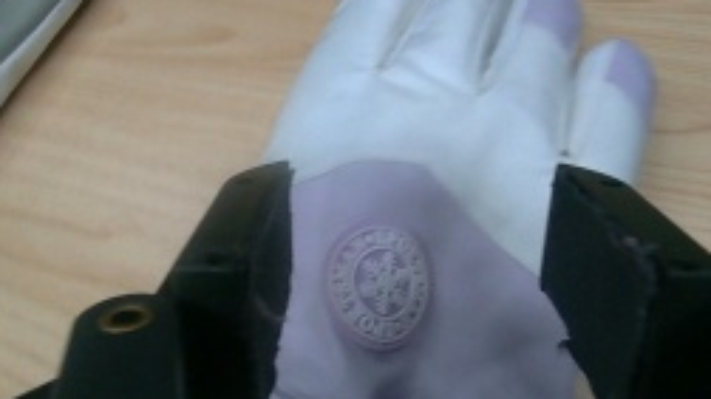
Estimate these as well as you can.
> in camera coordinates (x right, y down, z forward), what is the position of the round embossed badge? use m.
(0.004, 0.019, 0.133)
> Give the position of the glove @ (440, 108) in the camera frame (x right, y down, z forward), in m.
(0.023, -0.021, 0.171)
